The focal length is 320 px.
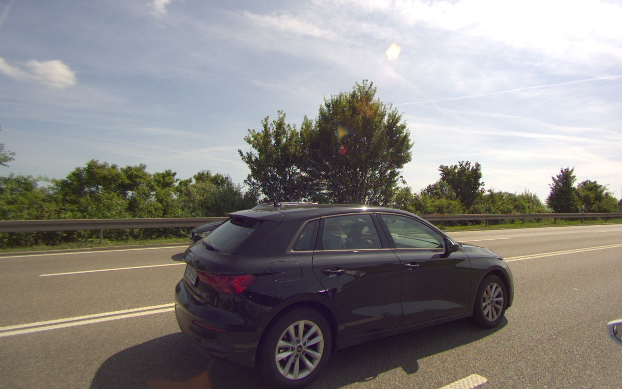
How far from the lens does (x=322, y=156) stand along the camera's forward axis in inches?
694

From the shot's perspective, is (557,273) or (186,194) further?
(186,194)

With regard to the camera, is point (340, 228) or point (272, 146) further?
point (272, 146)

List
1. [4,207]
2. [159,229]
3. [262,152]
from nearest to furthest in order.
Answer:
1. [159,229]
2. [4,207]
3. [262,152]

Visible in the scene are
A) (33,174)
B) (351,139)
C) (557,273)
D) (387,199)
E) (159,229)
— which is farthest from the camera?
(387,199)

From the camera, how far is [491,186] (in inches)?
967

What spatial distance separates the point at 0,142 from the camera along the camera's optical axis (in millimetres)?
11308

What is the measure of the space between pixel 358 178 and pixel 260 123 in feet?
21.1

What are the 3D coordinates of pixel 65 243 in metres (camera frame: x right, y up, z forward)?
(-8.72, -1.58, 11.21)

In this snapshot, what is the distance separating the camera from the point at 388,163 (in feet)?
63.9

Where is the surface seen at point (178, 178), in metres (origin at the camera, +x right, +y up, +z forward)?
(-6.80, 0.87, 16.04)

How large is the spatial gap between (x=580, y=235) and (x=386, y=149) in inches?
388

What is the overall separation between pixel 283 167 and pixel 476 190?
1608 centimetres

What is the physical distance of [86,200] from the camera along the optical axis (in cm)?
1203

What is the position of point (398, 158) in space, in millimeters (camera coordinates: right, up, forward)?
(5321, 2310, 19837)

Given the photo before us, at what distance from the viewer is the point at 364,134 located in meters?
18.9

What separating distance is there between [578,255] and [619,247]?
329 centimetres

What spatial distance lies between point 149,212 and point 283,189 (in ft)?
20.6

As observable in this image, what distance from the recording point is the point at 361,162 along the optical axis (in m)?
18.2

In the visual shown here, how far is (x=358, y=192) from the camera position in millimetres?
19199

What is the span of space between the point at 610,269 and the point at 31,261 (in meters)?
13.2

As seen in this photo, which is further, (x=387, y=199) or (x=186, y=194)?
(x=387, y=199)

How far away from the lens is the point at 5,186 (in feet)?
37.1
